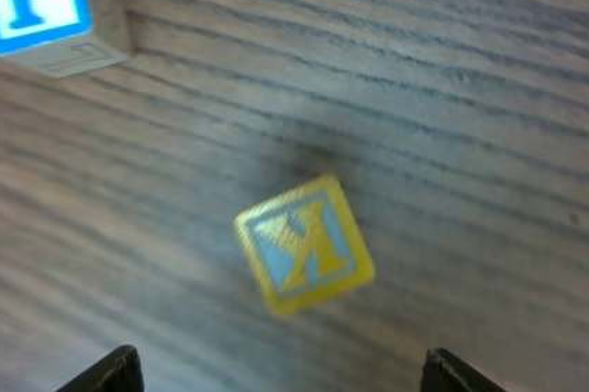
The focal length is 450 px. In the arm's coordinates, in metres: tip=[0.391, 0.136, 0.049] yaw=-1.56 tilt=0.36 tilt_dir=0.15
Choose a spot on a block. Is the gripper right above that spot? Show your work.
Block: pixel (297, 230)
Going straight down, the gripper lands at: (286, 301)
Error right in the image ≈ 0.003 m
Error up in the image ≈ 0.024 m
Image right, in the arm's axes = (cos(yaw), sin(yaw)) = (cos(-1.56), sin(-1.56)) = (0.011, -1.000)
Image up, in the arm's axes = (-sin(yaw), cos(yaw)) = (1.000, 0.011)
Move = error right × image right + error up × image up = 0.003 × (0.011, -1.000) + 0.024 × (1.000, 0.011) = (0.024, -0.003) m
New position = tip + move = (0.391, 0.136) + (0.024, -0.003) = (0.415, 0.133) m
Distance to move = √(0.024² + (-0.003)²) = 0.024 m
Lined up (within 0.02 m)? 0.024 ≥ 0.02, so no
